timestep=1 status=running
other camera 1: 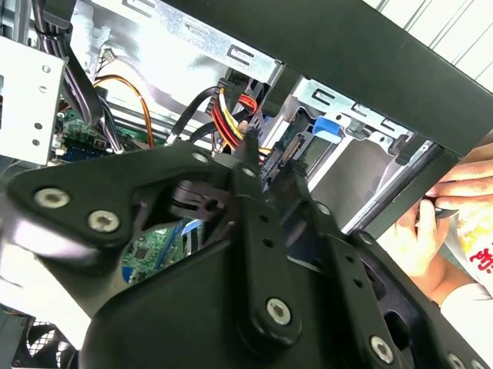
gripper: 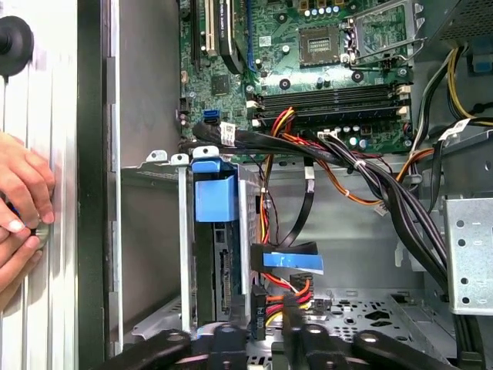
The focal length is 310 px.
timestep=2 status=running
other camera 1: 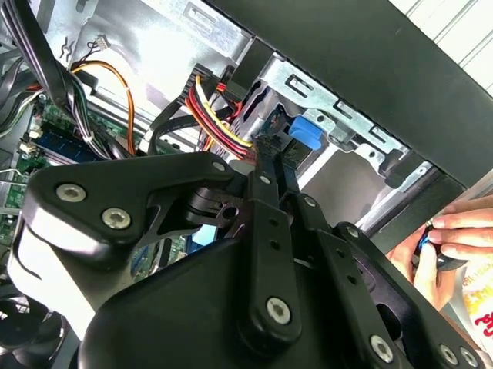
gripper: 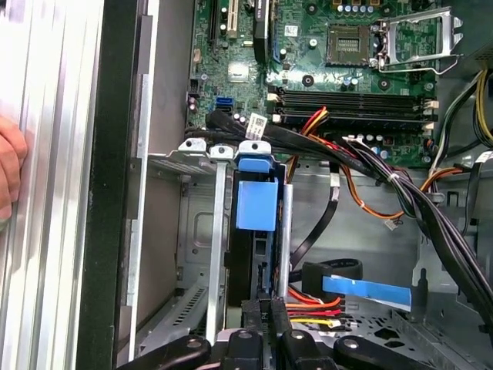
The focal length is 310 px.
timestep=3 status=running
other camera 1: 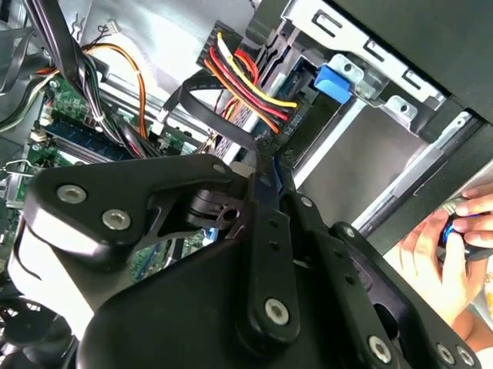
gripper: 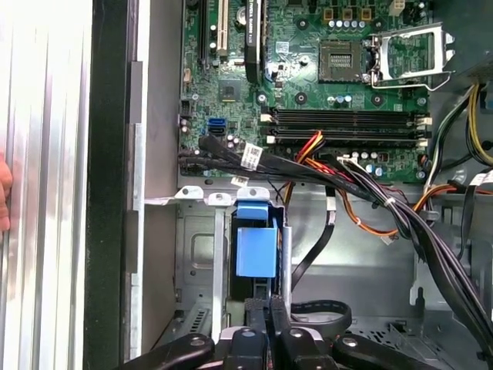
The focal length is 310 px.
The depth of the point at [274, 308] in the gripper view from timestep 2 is 0.136 m.
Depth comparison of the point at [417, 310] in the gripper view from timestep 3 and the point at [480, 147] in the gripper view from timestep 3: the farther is the point at [417, 310] in the gripper view from timestep 3.
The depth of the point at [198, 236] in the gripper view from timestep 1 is 0.201 m.
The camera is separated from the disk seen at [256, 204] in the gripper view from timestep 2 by 0.167 m.
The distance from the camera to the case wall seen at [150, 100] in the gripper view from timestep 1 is 0.286 m.
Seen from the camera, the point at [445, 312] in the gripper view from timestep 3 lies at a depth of 0.272 m.
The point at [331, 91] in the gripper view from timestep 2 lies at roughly 0.302 m from the camera.
